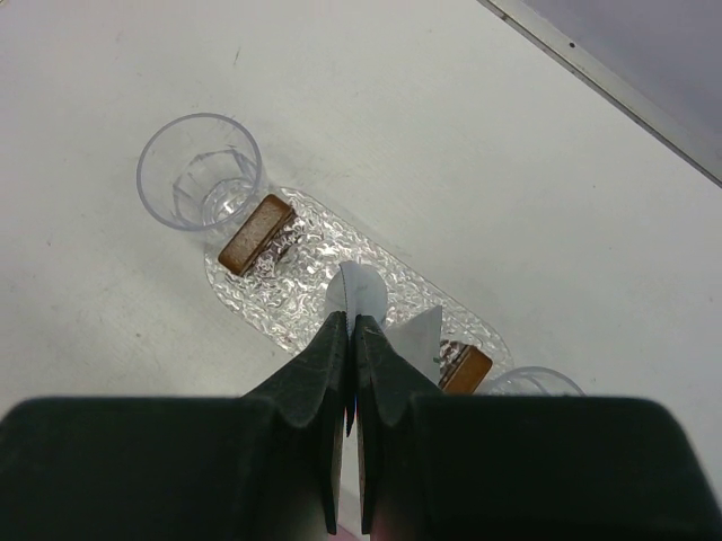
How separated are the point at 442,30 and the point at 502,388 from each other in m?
0.328

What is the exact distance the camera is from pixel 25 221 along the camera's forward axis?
375mm

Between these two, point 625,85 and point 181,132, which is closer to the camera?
point 181,132

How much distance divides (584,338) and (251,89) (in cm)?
36.7

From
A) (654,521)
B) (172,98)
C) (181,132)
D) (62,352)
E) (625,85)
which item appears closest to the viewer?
(654,521)

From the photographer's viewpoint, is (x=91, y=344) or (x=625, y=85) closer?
(x=91, y=344)

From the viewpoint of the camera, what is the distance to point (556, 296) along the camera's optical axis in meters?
0.384

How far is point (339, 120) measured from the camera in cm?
39.6

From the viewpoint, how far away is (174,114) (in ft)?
1.284

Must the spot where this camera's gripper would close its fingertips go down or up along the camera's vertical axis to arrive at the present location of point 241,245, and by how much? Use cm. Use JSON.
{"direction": "up", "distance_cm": 3.5}

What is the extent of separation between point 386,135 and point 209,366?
0.251 metres

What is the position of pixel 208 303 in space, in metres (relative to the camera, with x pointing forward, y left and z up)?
(0.372, 0.126, -0.029)

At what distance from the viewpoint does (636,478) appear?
0.098 ft

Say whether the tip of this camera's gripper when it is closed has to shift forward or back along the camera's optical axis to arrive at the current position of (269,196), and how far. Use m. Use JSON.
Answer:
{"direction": "forward", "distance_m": 0.153}

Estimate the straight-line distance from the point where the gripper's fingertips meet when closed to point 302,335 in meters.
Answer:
0.228

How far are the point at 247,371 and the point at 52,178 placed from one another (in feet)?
0.781

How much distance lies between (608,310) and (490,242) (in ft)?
0.391

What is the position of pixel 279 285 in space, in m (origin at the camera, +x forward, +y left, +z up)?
(0.371, 0.066, -0.014)

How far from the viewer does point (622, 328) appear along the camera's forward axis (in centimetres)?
38.3

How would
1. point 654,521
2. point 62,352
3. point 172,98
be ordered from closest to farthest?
1. point 654,521
2. point 62,352
3. point 172,98

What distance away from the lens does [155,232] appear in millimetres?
378

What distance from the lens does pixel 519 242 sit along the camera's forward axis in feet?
1.276

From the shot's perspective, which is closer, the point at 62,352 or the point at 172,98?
the point at 62,352

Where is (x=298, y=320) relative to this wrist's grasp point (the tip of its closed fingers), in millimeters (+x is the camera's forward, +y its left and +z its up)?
(221, 47, -24)

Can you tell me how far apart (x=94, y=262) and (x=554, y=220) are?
1.312 ft

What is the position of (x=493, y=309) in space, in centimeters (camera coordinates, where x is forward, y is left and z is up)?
(38.1, -11.6, -3.5)

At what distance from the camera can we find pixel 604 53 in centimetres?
42.1
